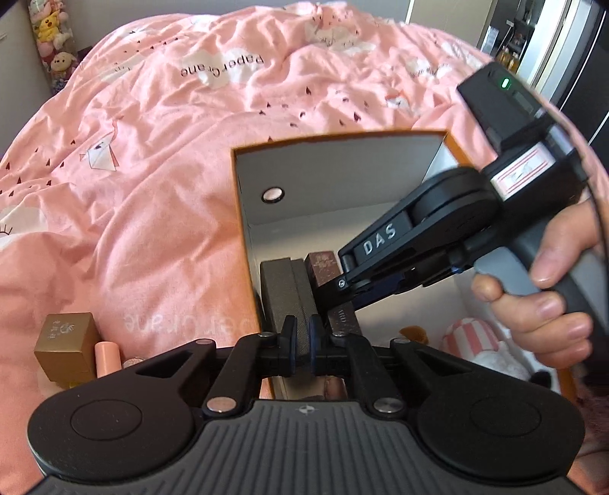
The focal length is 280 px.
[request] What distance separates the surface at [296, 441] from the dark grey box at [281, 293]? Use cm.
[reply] 14.4 cm
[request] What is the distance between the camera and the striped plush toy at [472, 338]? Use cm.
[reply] 20.7 cm
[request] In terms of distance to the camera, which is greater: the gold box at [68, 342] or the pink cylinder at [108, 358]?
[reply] The pink cylinder
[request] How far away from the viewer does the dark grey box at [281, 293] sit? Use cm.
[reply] 19.2 cm
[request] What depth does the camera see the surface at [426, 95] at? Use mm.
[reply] 481 mm
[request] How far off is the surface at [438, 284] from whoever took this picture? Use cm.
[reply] 29.0 cm
